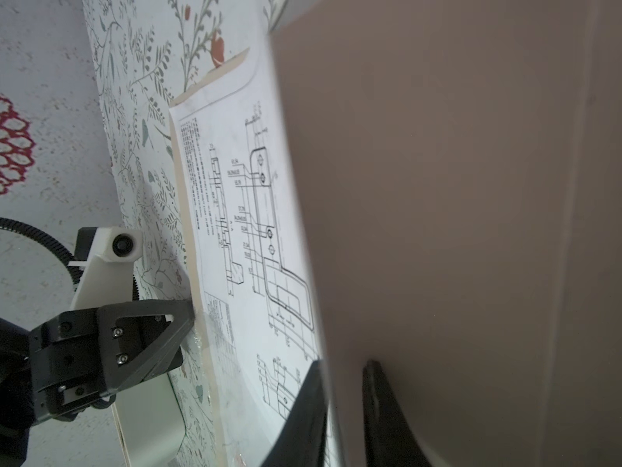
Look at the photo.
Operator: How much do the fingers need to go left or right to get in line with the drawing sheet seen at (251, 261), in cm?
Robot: 5.1 cm to the left
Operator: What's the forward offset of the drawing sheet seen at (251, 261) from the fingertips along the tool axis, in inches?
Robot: 2.4 in
